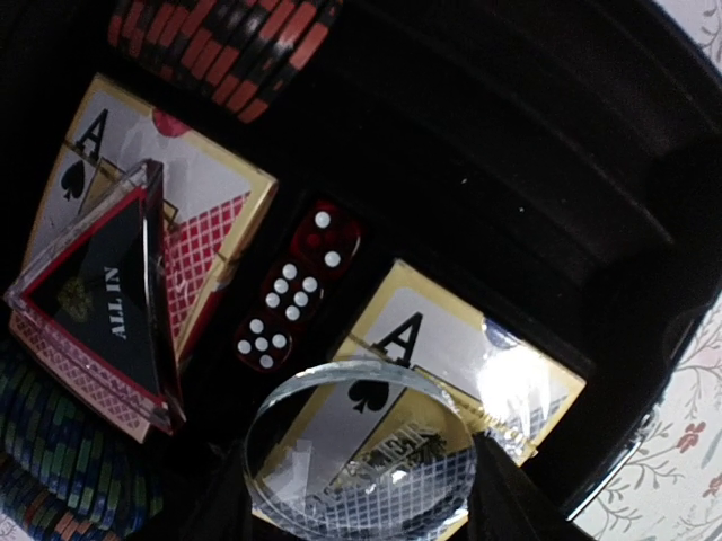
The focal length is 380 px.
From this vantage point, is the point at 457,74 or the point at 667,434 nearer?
the point at 457,74

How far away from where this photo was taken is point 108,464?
9.2 cm

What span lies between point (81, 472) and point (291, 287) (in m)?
0.09

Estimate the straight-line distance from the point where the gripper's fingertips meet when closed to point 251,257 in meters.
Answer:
0.06

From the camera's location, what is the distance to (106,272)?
8.5cm

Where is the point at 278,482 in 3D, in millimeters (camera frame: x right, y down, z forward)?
(-22, 62, 96)

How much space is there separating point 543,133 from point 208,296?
0.09m

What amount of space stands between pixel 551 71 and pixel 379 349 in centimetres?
9.4

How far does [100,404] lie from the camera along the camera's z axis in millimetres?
96

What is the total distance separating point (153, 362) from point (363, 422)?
0.06 m

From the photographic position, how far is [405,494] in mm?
94

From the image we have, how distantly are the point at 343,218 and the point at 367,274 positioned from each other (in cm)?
1.4

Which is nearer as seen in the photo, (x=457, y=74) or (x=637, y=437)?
(x=457, y=74)

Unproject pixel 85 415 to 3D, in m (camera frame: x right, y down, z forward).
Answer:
(-0.089, 0.049, 0.098)

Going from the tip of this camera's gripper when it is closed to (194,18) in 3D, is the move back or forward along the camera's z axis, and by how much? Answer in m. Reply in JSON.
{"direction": "back", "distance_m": 0.028}

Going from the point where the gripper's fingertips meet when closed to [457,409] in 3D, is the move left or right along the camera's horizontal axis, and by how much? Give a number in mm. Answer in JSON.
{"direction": "right", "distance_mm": 25}

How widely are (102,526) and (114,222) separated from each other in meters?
0.10

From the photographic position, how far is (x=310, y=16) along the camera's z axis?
0.06 metres

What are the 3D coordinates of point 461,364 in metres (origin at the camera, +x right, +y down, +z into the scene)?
(0.026, 0.024, 0.090)

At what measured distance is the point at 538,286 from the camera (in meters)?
0.10

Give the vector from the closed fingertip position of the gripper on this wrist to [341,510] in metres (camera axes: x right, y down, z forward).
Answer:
(-0.005, 0.019, 0.003)

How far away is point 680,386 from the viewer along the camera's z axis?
11.6 cm

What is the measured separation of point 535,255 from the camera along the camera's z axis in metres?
0.10

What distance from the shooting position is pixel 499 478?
71 mm
